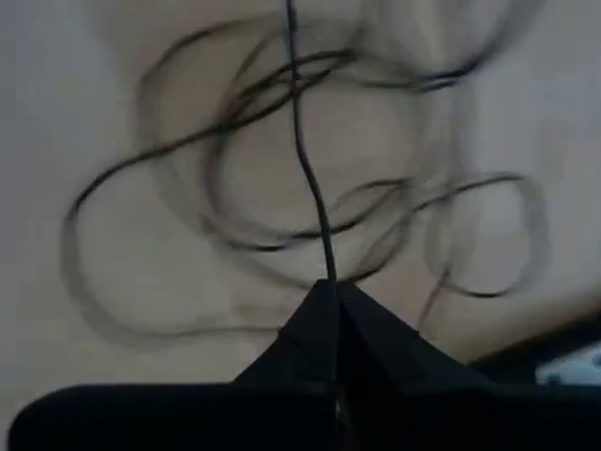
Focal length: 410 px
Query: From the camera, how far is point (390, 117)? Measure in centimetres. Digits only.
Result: 17
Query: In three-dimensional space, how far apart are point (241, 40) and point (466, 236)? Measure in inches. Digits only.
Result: 6
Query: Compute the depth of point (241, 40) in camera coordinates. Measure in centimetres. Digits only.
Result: 15
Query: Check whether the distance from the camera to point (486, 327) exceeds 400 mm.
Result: Nope.
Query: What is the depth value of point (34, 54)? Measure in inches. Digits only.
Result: 6
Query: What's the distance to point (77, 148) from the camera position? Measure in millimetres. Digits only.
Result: 158
